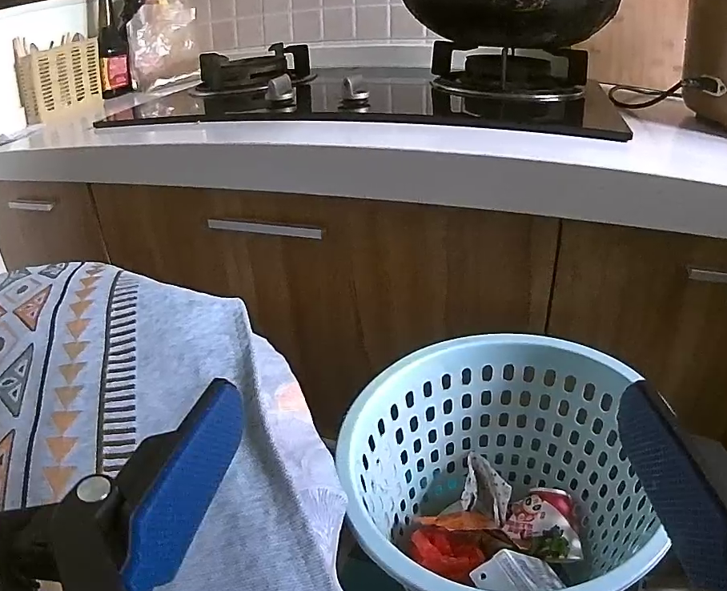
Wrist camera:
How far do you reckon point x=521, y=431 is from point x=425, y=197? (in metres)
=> 0.262
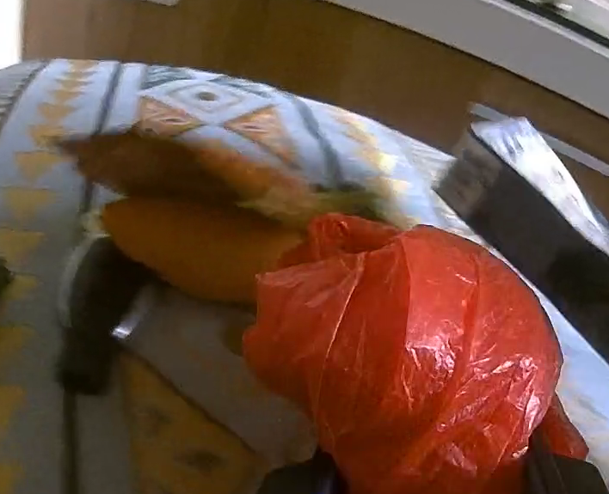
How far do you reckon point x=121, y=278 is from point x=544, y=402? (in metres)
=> 0.151
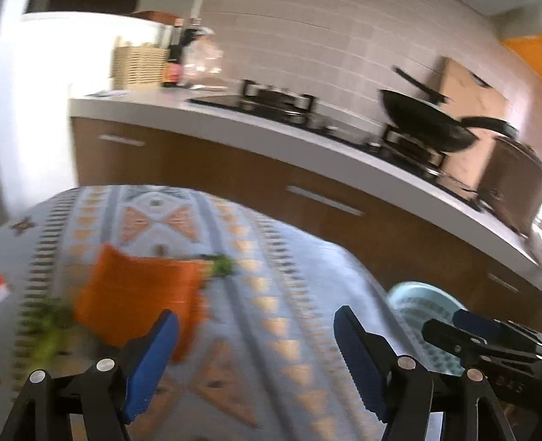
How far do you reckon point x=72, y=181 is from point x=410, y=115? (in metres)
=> 0.943
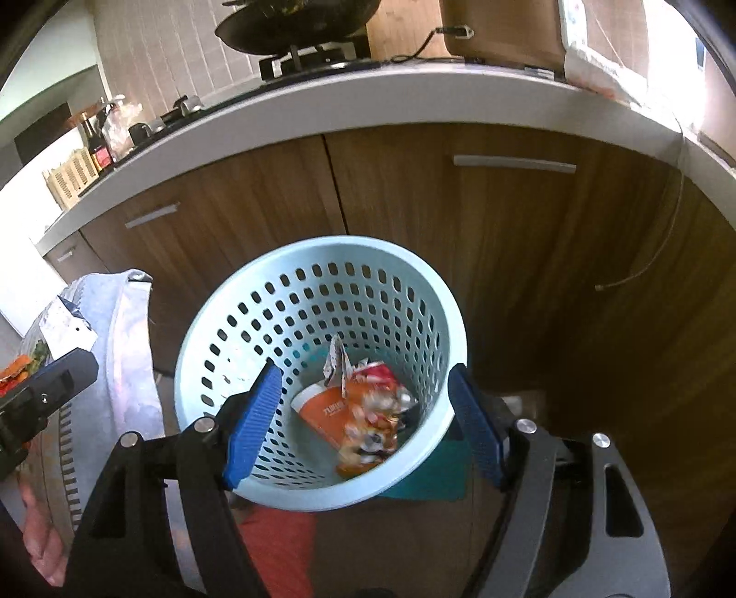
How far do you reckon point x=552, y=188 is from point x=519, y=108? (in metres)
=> 0.110
